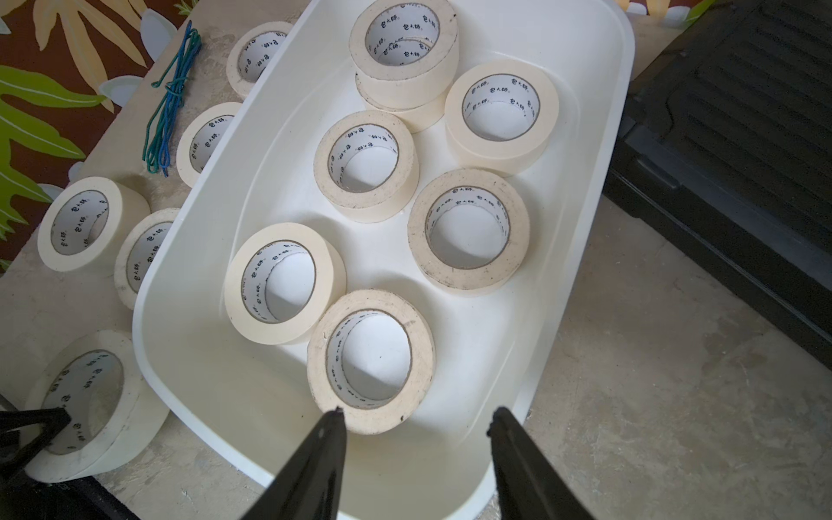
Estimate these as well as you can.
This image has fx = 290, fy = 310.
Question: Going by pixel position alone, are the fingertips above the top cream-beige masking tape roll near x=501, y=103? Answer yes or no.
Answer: no

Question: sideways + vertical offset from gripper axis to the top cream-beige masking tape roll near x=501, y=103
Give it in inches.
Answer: 4.0 in right and 3.4 in up

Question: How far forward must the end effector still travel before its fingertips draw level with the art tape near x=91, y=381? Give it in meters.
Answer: approx. 0.164 m

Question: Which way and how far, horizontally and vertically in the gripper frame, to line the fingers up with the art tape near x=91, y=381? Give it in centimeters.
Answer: 35.5 cm left and 16.6 cm down

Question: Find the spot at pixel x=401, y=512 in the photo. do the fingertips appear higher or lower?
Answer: higher

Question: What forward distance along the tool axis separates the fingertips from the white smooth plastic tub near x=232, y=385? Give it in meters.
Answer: approx. 0.128 m

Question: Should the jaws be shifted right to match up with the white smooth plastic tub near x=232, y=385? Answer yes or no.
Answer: no

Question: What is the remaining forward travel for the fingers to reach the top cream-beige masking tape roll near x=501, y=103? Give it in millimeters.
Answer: approx. 331 mm

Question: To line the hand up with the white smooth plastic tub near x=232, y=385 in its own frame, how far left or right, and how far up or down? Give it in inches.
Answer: 6.6 in left and 5.0 in down

